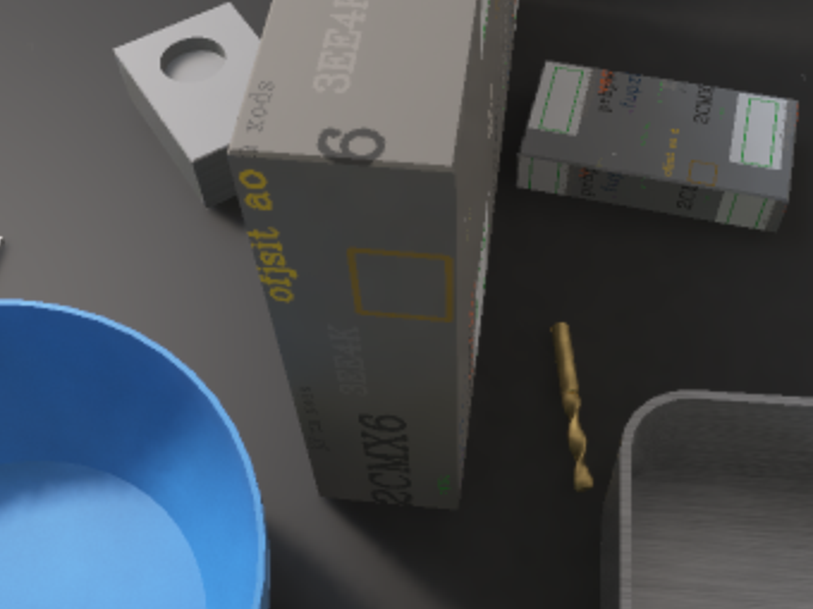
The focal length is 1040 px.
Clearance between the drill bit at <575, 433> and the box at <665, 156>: 2.2 inches
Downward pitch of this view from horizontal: 54 degrees
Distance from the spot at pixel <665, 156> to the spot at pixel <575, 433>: 4.2 inches
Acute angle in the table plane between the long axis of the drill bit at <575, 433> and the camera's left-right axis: 87 degrees
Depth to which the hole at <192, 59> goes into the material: 0.2 inches
